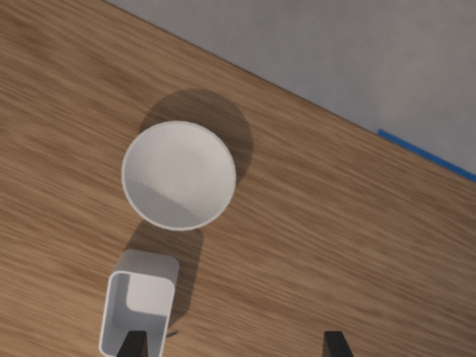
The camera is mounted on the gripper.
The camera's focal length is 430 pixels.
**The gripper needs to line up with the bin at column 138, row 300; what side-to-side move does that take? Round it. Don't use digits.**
five inches to the left

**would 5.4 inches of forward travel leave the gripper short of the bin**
yes

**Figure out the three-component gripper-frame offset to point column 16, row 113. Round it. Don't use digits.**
nine inches to the left / one inch up / twelve inches forward

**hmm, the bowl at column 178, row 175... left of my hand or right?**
left

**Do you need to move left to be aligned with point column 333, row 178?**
no

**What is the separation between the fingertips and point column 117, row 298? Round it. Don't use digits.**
fifteen inches

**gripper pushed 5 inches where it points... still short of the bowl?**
yes

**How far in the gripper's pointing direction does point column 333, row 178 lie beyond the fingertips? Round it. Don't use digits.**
thirteen inches

